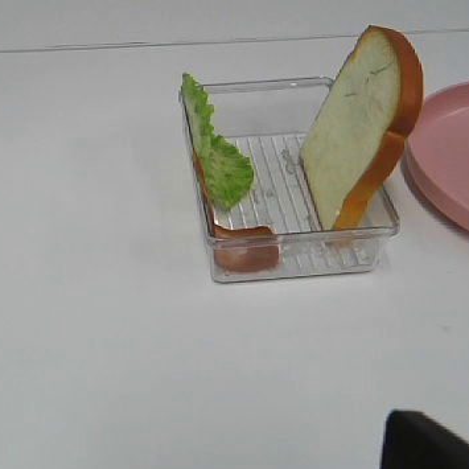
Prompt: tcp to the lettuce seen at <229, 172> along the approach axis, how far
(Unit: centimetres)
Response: 40.3

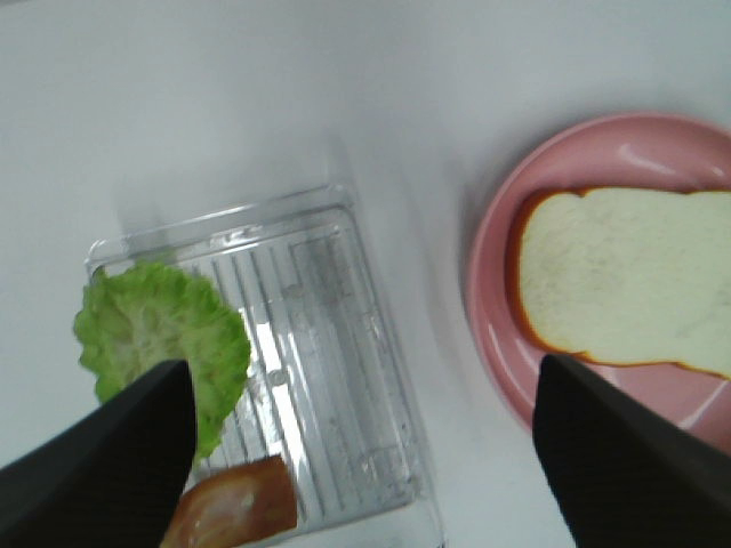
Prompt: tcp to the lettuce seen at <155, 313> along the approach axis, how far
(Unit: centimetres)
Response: 17.0

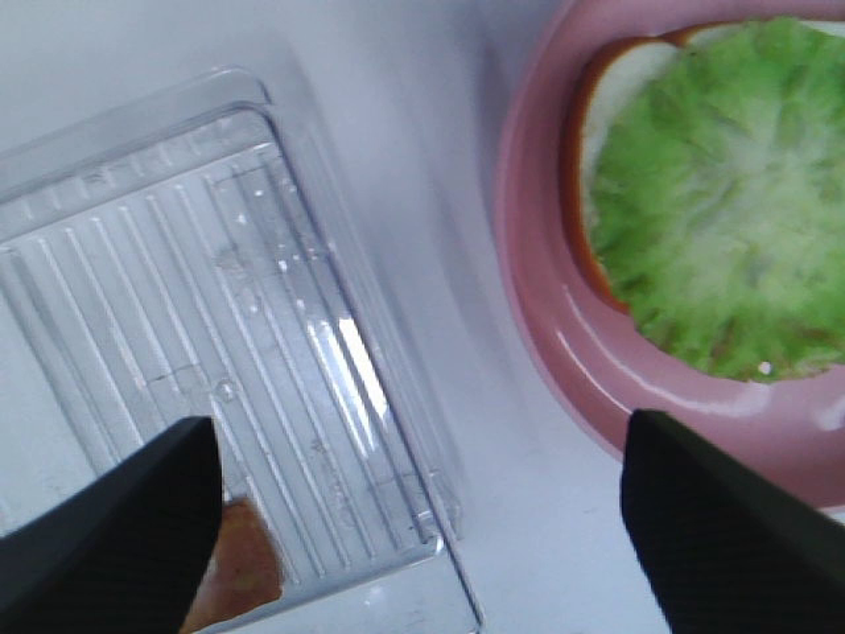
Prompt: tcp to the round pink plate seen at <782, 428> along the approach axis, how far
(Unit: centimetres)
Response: 11.1

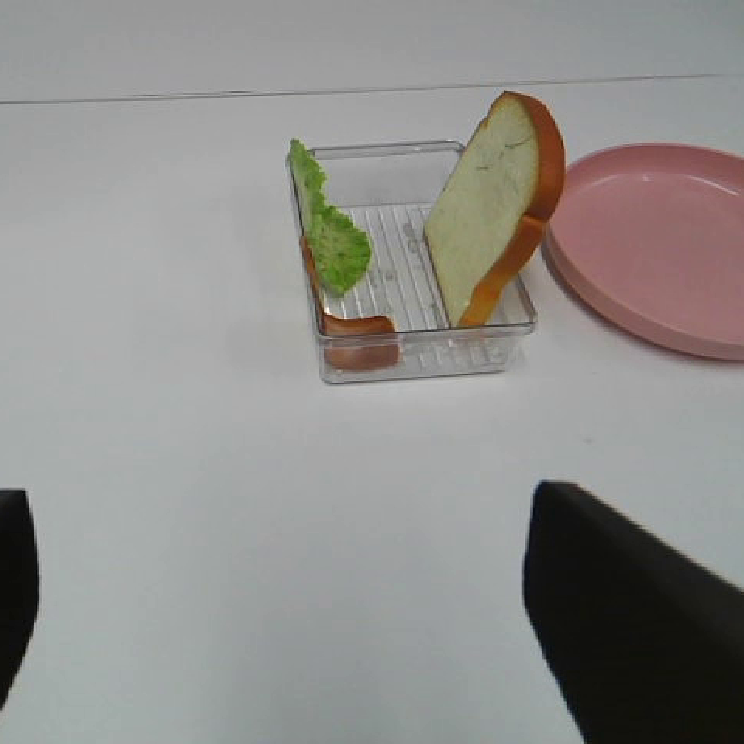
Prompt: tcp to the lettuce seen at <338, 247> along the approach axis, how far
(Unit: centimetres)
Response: 42.2

